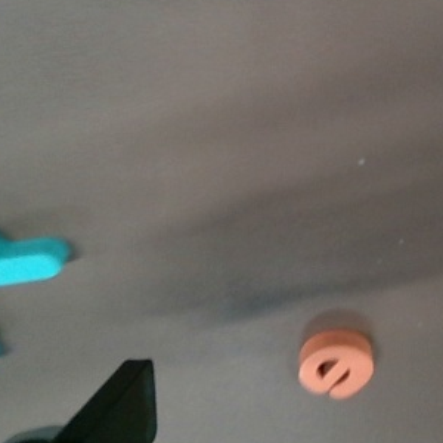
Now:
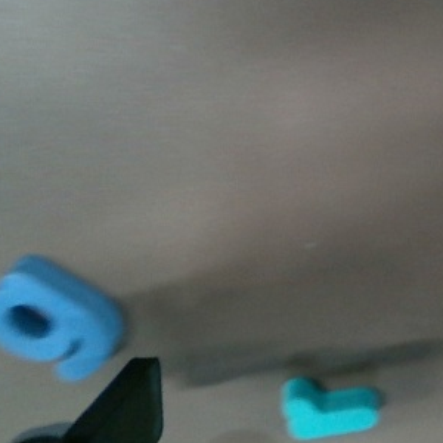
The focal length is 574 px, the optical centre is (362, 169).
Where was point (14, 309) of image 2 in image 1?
out of view
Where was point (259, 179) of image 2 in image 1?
out of view
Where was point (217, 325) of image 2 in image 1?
out of view
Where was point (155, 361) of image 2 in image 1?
on the gripper
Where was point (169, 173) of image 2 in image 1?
out of view
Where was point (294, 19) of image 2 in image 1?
out of view
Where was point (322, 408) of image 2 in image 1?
out of view
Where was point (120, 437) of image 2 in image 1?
on the gripper
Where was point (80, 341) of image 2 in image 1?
out of view
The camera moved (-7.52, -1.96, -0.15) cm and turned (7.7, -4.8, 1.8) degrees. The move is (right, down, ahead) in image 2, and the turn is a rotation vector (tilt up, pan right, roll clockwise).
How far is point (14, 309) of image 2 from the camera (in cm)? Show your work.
Match in image 1: out of view, so can't triangulate
Estimated depth: about 14.5 cm
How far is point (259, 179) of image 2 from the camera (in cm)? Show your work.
Match in image 1: out of view, so can't triangulate
Estimated depth: about 14.0 cm
